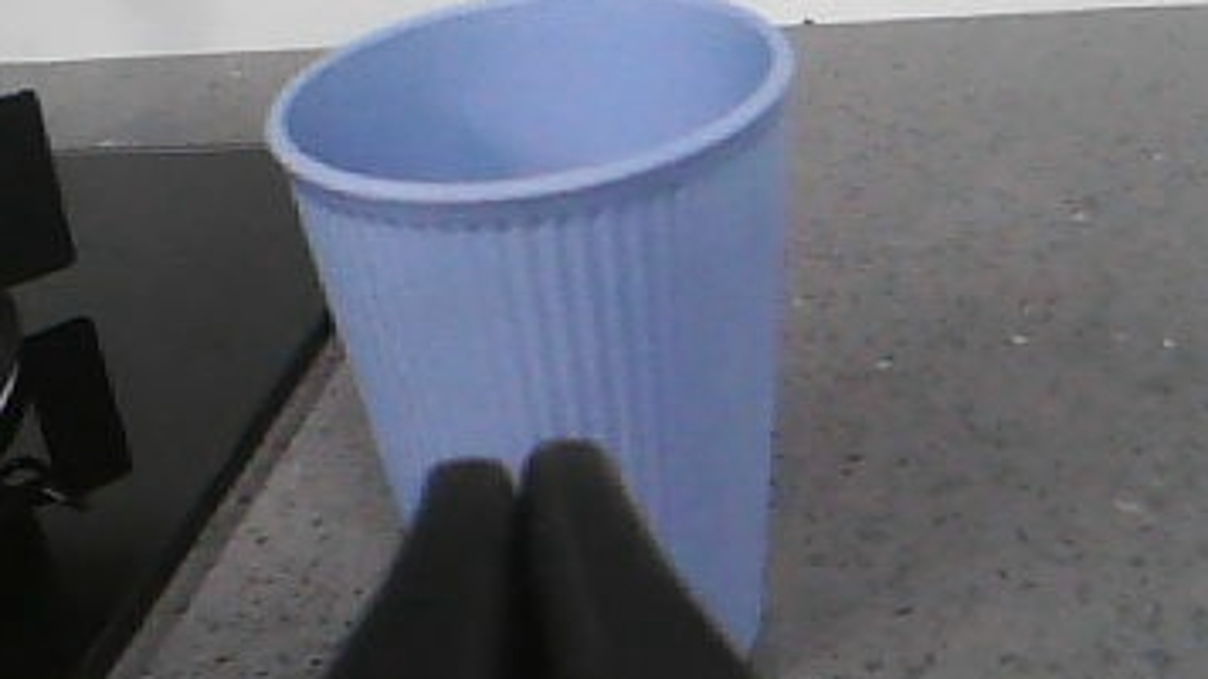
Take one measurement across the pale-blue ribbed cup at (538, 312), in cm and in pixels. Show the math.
Actual size ~ 6.9 cm
Endpoints: (334, 306), (782, 321)
Size in pixels = sqrt((782 - 334)**2 + (321 - 306)**2) = 448 px
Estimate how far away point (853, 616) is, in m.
0.29
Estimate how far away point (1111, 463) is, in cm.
32.3
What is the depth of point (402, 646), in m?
0.09
